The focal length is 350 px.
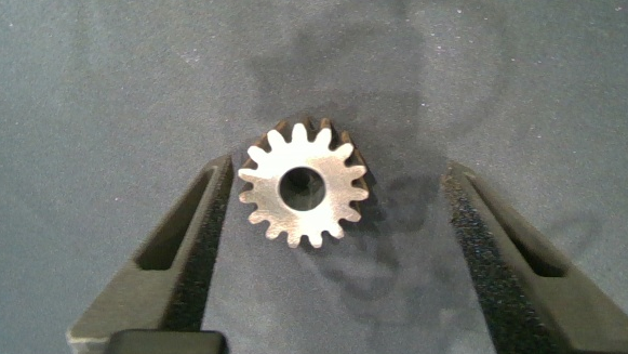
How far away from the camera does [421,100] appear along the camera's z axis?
5.07 inches

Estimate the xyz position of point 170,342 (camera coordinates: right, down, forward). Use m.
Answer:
(-0.025, 0.029, 0.061)

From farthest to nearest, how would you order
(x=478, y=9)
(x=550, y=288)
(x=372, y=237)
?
1. (x=372, y=237)
2. (x=478, y=9)
3. (x=550, y=288)

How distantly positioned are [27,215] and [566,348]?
18.7 centimetres

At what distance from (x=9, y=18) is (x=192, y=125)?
73mm

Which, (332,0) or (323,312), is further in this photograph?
(323,312)

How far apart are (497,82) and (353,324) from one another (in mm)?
116

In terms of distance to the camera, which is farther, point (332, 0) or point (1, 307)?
point (1, 307)

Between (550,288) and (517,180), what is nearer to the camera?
(550,288)

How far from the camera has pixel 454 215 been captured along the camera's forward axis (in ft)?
0.369

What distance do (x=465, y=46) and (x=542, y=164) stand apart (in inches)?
2.15

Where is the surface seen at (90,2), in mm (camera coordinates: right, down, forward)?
(-78, -61, 121)

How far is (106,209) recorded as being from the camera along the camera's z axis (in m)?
0.144

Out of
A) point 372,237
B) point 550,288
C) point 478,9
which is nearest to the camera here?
point 550,288

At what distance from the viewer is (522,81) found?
0.413 ft

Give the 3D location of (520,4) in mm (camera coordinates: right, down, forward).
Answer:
(69, -58, 119)

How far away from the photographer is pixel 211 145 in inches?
5.31

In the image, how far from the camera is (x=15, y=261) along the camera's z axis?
6.01 inches

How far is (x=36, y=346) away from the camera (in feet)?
0.547

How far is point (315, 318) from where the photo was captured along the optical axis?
0.158 m

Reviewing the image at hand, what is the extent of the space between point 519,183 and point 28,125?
0.193m

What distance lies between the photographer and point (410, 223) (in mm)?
144

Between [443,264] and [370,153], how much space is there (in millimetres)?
59
